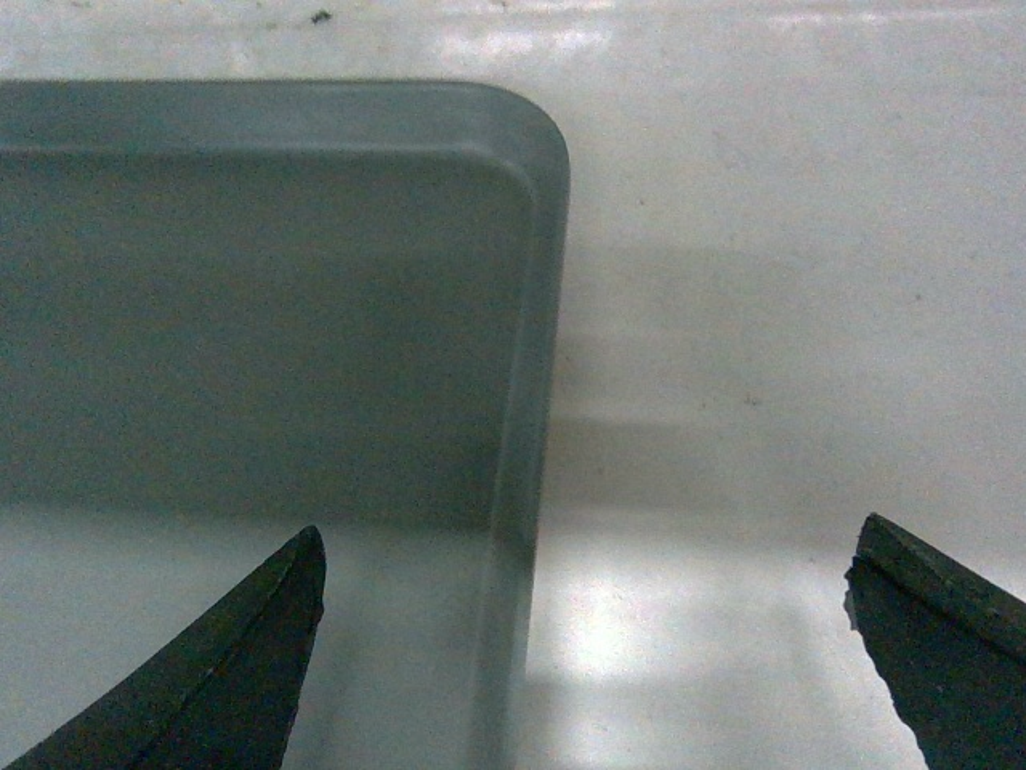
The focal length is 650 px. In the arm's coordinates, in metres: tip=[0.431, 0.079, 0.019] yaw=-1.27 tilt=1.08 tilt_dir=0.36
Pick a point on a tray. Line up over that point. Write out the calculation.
Tray: pixel (258, 287)
Spot straight below the gripper: (585, 583)
Gap right in the image: about -0.081 m
Gap up in the image: about 0.075 m
Image right, in the arm's axes = (cos(yaw), sin(yaw)) = (cos(-1.27), sin(-1.27)) = (0.296, -0.955)
Image up, in the arm's axes = (-sin(yaw), cos(yaw)) = (0.955, 0.296)
Move = gap right * image right + gap up * image up = -0.081 * (0.296, -0.955) + 0.075 * (0.955, 0.296) = (0.048, 0.100) m
Target = tip + move = (0.431, 0.079) + (0.048, 0.100) = (0.479, 0.179) m
Distance to move = sqrt(0.048^2 + 0.100^2) = 0.111 m
Lined up before the move (within 0.02 m)? 0.111 >= 0.02, so no
